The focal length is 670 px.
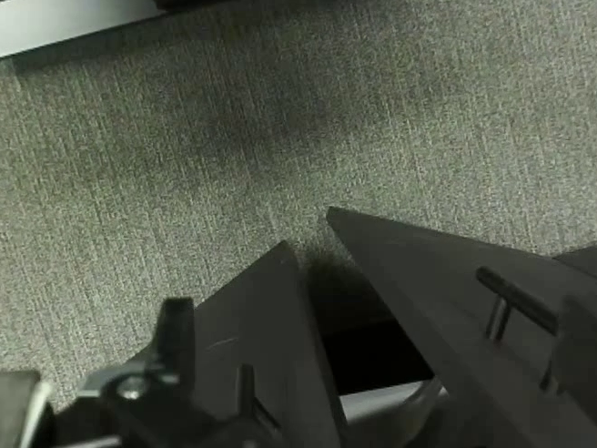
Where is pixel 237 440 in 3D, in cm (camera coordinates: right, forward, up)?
(-0.9, 9.5, -3.1)

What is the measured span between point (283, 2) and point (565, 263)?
52.7cm

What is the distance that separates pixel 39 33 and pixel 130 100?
15.0 centimetres

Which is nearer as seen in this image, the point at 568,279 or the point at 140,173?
the point at 568,279

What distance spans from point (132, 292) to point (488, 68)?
621 millimetres

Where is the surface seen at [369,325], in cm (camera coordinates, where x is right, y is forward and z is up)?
(10.7, 102.5, -15.6)

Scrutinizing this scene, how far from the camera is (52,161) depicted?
98.0 cm

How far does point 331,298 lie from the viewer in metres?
1.025

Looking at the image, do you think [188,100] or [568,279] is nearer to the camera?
[568,279]

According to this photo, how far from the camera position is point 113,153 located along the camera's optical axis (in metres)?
0.981

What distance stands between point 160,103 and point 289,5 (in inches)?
9.04

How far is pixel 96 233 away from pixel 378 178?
43.3 cm

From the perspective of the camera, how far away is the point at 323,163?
0.990 m

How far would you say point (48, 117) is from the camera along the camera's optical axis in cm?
96.7

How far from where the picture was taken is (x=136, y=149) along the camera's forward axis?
0.981 metres

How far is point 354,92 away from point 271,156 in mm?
150

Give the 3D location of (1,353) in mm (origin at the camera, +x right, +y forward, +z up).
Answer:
(-472, 1030, -206)

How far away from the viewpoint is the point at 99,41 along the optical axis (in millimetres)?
951

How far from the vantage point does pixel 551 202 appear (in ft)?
3.301

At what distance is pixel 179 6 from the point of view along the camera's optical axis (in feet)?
2.940
